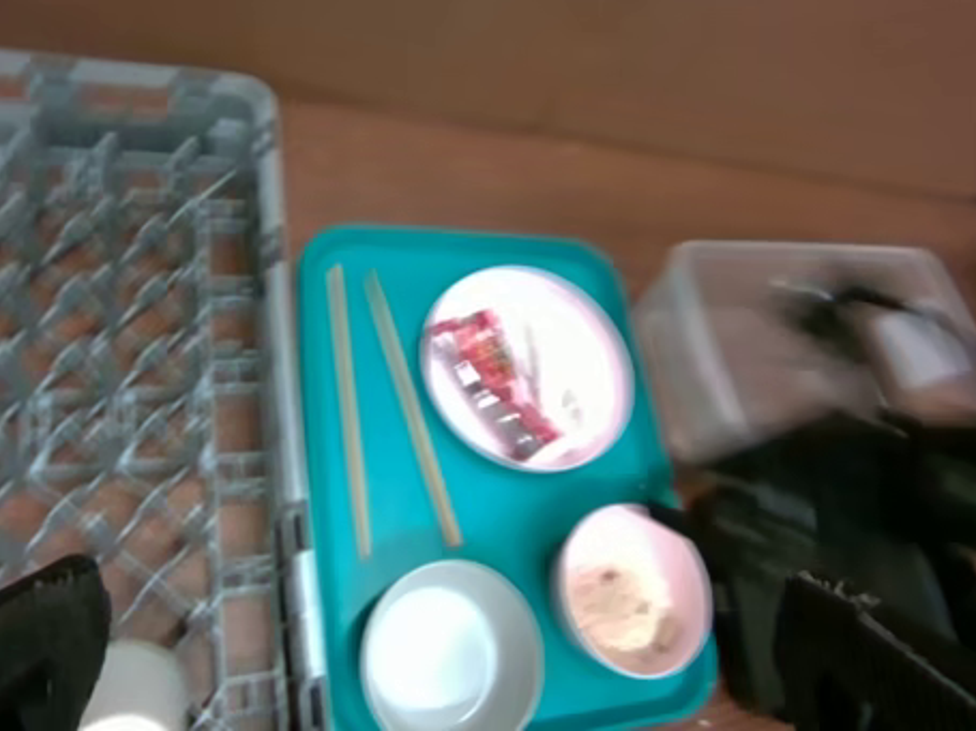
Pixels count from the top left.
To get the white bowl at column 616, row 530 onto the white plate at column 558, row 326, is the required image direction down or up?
up
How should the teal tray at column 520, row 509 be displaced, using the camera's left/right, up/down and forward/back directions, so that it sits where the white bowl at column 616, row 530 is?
right by 7.2 centimetres, down by 1.3 centimetres, back by 1.5 centimetres
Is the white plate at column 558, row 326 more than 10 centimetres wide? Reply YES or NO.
YES
